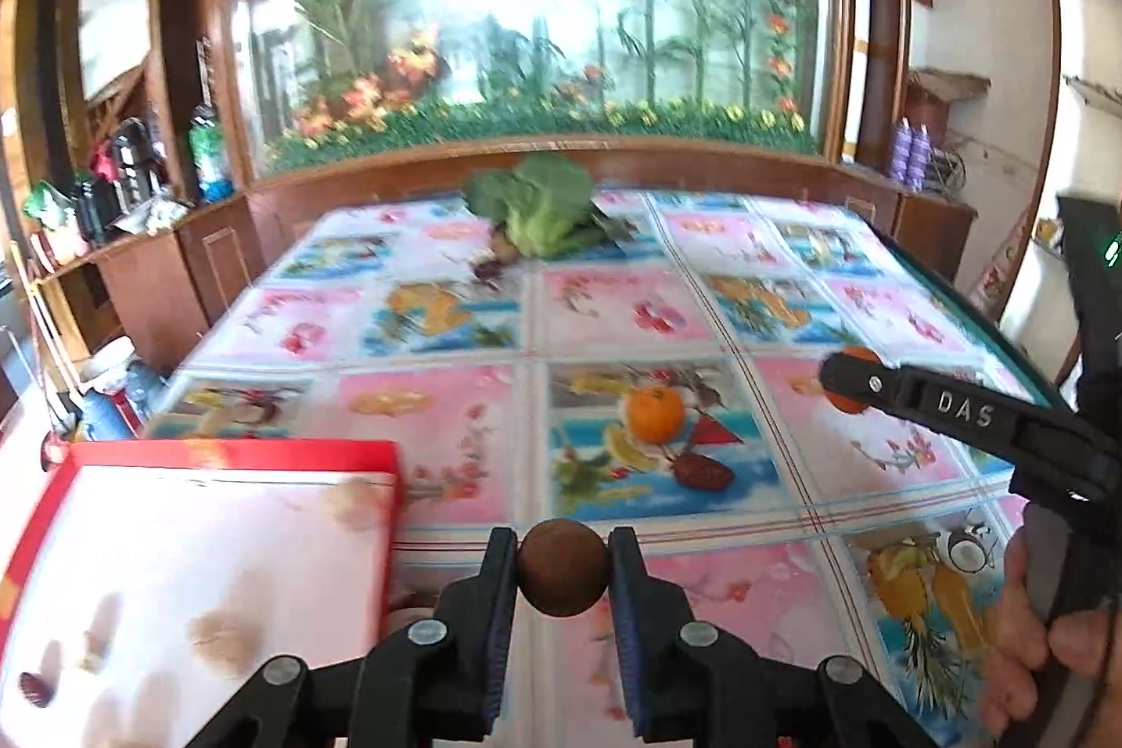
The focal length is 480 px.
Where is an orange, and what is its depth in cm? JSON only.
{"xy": [652, 410], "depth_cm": 24.3}
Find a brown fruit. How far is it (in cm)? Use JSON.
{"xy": [562, 562], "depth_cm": 11.3}
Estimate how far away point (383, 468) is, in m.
0.224
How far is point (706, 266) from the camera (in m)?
0.431
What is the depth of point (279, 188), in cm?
106.1
